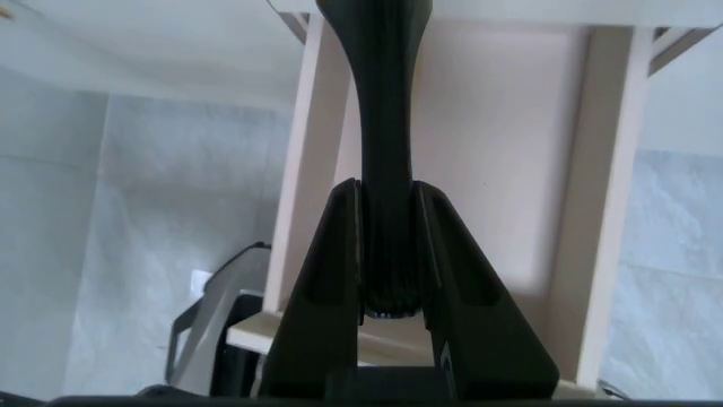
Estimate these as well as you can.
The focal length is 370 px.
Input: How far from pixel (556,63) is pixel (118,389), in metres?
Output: Looks like 1.474 metres.
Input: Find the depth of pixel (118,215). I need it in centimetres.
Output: I'd estimate 117.3 centimetres.
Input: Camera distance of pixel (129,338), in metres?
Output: It's about 1.178 metres away.
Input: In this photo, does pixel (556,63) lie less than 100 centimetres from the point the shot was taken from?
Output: yes
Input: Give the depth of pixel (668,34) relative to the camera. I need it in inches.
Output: Estimated at 14.7 inches.
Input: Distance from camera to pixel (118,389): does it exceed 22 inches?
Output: yes
